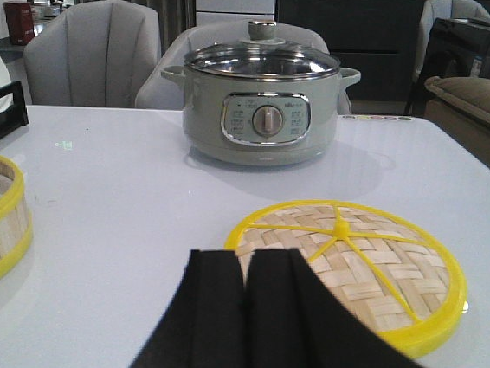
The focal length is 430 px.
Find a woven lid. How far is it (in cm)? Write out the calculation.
Position in the image: (384, 267)
Edges: (256, 212), (460, 315)
Span in the image = sqrt((460 - 256)^2 + (315 - 212)^2) = 229 px
Actual span ≈ 21.5 cm
Depth = focal length * actual span / span in the image = 430 * 21.5 / 229 = 40.4 cm
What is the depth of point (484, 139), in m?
1.312
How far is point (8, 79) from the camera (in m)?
0.740
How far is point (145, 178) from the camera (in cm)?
58.9
